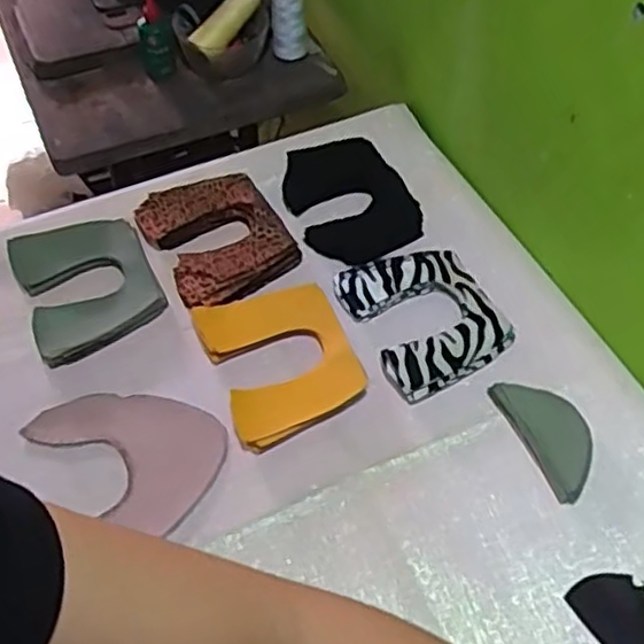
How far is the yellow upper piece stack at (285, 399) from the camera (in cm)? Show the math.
Edge pixels: (256, 295), (309, 427)
Physical size ~ 13.1 cm
Size in pixels = sqrt((309 - 256)**2 + (427 - 295)**2) = 142 px
Focal length ~ 790 px
Depth = focal length * physical size / size in pixels = 790 * 13.1 / 142 = 72.9 cm
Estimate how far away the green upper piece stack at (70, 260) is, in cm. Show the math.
Edge pixels: (33, 338), (165, 295)
Physical size ~ 14.2 cm
Size in pixels = sqrt((165 - 33)**2 + (338 - 295)**2) = 139 px
Depth = focal length * physical size / size in pixels = 790 * 14.2 / 139 = 80.7 cm
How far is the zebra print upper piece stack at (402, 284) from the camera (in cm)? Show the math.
Edge pixels: (379, 258), (458, 383)
Physical size ~ 14.2 cm
Size in pixels = sqrt((458 - 379)**2 + (383 - 258)**2) = 148 px
Depth = focal length * physical size / size in pixels = 790 * 14.2 / 148 = 75.8 cm
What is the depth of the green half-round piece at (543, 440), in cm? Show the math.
Edge pixels: (496, 383), (575, 502)
Physical size ~ 12.3 cm
Size in pixels = sqrt((575 - 496)**2 + (502 - 383)**2) = 143 px
Depth = focal length * physical size / size in pixels = 790 * 12.3 / 143 = 68.0 cm
